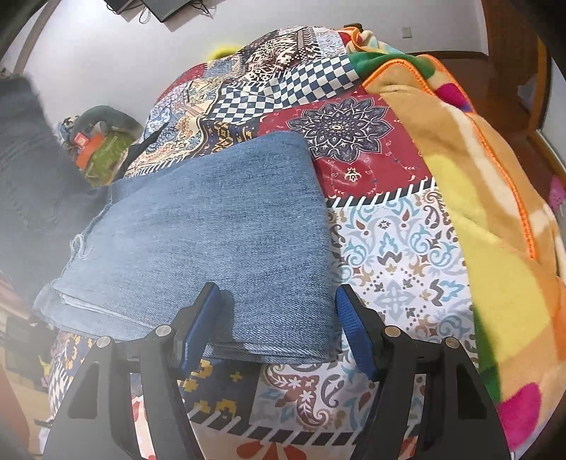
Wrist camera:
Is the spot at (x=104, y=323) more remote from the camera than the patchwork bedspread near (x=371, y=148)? No
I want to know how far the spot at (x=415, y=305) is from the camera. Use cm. 10.1
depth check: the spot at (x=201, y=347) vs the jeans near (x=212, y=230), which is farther jeans near (x=212, y=230)
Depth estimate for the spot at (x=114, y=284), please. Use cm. 13.6
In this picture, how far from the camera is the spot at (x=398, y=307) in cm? 10.6
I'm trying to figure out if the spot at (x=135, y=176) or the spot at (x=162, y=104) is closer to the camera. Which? spot at (x=135, y=176)
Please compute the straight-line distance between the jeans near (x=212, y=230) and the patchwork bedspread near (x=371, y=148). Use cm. 15.8
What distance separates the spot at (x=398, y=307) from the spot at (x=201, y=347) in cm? 10.4
